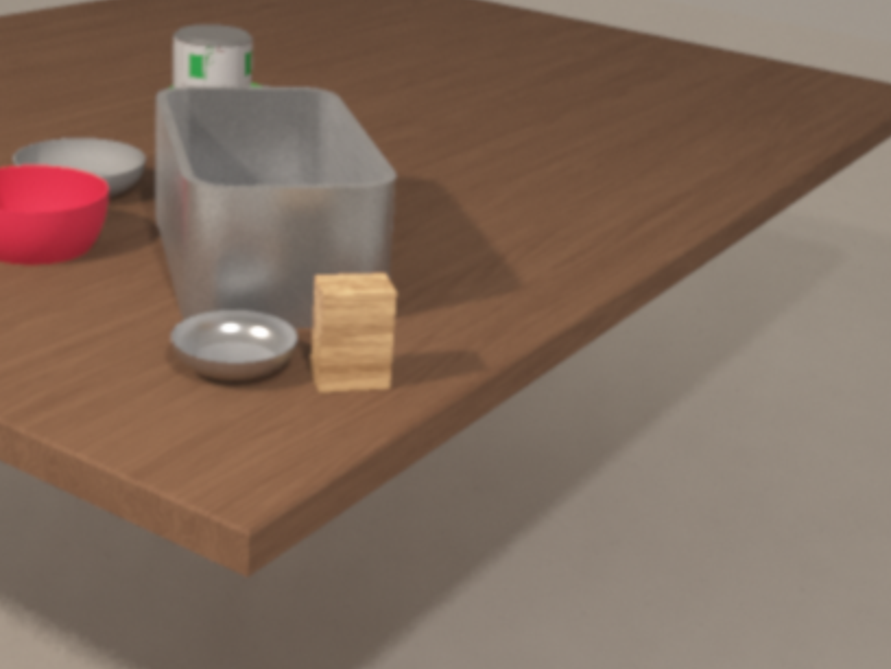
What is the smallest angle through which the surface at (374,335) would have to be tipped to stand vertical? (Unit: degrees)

Approximately 0°.

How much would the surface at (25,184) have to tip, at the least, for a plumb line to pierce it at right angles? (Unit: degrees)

Approximately 82°.

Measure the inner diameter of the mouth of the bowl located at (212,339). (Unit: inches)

Approximately 3.1 inches.

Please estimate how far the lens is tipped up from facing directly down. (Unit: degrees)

Approximately 66°.

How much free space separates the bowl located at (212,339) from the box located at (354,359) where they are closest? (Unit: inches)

Approximately 0.4 inches.

